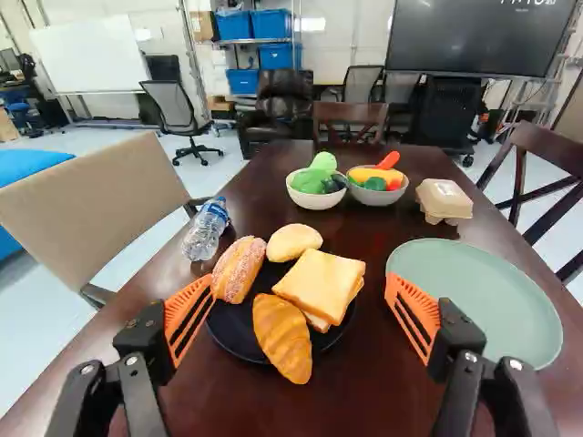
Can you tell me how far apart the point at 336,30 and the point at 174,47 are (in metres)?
2.459

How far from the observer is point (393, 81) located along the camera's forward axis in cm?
277.8

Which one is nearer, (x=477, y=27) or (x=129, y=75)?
(x=477, y=27)

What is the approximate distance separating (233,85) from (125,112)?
100.42 inches

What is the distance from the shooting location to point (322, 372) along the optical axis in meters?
0.275

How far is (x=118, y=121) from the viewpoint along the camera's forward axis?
3.981 meters

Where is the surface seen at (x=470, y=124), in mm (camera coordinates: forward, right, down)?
(2521, 2011, -1216)

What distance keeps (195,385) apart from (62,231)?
0.517 m

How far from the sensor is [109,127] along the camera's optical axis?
12.887 ft

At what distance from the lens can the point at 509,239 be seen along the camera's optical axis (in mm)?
474

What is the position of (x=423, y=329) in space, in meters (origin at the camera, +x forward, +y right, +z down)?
(0.126, 0.072, 0.059)

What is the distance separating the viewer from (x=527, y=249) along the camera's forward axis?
0.448 metres

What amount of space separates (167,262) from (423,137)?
3.156m

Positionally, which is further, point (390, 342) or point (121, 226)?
point (121, 226)

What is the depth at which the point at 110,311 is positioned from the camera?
1.117ft

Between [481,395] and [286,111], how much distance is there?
285.4cm

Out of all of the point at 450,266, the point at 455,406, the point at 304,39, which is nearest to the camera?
the point at 455,406

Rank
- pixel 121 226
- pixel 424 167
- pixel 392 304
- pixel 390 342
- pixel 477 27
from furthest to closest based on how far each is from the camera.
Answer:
pixel 477 27 → pixel 424 167 → pixel 121 226 → pixel 390 342 → pixel 392 304

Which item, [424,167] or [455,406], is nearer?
[455,406]

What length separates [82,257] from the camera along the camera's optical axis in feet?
1.742

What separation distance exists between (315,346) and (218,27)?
3.479 m

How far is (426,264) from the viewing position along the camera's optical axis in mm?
408

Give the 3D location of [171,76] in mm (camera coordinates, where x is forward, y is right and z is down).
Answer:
(3498, -2082, -2457)
